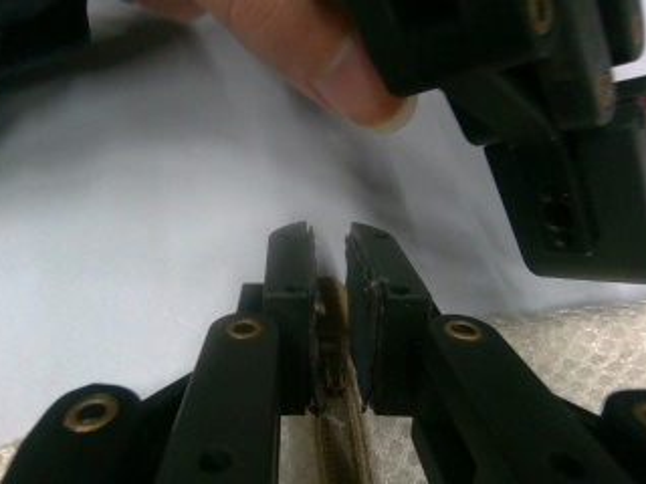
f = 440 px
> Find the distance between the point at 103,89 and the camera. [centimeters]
Somewhere near 14.0 centimeters.
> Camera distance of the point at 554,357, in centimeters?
10.8 centimeters from the camera.
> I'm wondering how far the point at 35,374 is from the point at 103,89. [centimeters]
9.2 centimeters or so.
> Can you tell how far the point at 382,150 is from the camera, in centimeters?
Depth: 13.7 centimeters.
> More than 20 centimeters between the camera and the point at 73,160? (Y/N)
N
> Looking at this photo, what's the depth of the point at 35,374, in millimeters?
Roughly 102 millimeters.
